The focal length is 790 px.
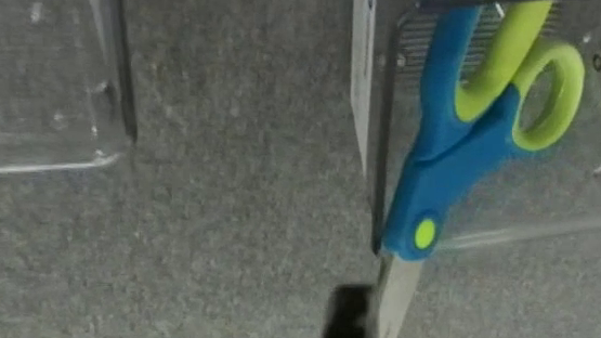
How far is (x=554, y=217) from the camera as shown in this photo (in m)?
0.277

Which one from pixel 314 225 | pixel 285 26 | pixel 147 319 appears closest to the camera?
pixel 285 26

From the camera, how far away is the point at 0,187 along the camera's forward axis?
323 millimetres

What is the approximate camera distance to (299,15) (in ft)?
0.938

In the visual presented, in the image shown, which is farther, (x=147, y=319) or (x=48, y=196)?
(x=147, y=319)

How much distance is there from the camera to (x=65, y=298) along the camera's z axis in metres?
0.374

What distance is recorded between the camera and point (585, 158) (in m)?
0.288

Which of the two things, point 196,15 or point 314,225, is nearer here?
point 196,15

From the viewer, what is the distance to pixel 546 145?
0.930 feet

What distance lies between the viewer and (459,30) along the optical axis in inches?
9.12

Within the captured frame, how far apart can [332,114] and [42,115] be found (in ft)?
0.338

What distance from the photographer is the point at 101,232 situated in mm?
348

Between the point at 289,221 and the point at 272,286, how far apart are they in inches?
1.84

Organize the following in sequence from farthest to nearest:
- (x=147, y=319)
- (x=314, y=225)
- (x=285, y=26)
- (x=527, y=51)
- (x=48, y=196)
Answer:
1. (x=147, y=319)
2. (x=314, y=225)
3. (x=48, y=196)
4. (x=285, y=26)
5. (x=527, y=51)

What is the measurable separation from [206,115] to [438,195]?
0.336 feet

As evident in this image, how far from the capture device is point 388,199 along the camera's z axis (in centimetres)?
26.2

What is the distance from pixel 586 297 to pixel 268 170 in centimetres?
23.4

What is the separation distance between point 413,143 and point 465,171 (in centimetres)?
2.3

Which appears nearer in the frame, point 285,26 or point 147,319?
point 285,26

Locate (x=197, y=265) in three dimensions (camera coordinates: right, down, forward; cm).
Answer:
(-4.5, 4.4, 37.3)

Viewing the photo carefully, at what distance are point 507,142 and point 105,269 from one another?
0.189 meters

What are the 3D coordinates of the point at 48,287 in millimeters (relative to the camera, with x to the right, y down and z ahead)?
(-107, 52, 367)

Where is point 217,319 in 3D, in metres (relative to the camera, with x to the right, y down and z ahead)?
(-0.040, 0.075, 0.403)
